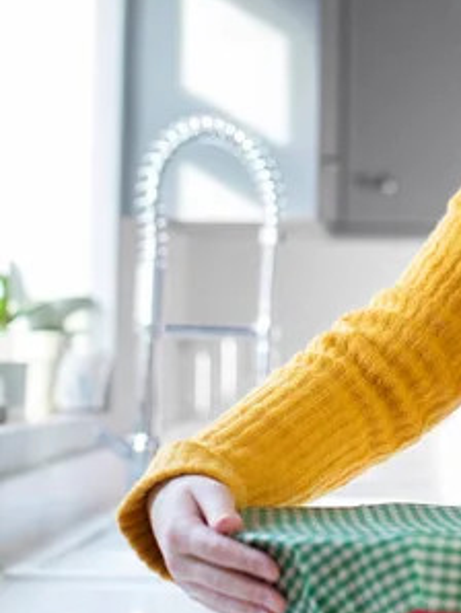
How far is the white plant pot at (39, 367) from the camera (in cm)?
254.3
